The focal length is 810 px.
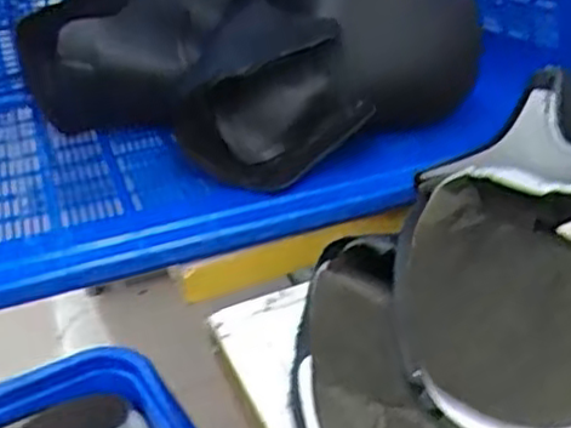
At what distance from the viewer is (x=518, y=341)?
1.576 feet

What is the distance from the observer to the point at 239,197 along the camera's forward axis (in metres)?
0.703

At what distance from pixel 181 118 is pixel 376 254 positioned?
281mm

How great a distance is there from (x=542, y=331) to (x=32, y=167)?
56.0 cm

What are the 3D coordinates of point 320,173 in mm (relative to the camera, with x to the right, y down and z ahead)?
(32, -36, 731)

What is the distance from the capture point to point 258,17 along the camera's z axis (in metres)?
0.774

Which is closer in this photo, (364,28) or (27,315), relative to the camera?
(364,28)

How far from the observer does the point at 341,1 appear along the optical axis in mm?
785

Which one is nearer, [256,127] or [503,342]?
[503,342]

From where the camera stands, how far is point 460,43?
2.578 ft

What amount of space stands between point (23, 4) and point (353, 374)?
672 mm

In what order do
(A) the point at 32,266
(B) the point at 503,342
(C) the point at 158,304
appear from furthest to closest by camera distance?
(C) the point at 158,304
(A) the point at 32,266
(B) the point at 503,342

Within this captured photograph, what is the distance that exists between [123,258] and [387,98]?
29.4 cm

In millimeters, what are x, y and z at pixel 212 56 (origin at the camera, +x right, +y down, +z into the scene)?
(-70, -151, 771)

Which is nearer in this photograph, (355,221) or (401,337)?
(401,337)

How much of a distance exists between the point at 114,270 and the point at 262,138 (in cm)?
19.2

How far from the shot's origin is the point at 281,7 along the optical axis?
789 millimetres

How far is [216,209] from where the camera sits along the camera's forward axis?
69.8cm

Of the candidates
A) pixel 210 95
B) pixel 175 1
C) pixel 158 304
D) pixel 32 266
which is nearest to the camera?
pixel 32 266

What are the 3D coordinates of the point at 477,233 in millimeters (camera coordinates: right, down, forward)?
(130, 13, 544)

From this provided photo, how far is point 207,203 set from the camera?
0.706m

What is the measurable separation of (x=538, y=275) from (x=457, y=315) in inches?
2.29

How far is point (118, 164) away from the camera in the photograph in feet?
2.674
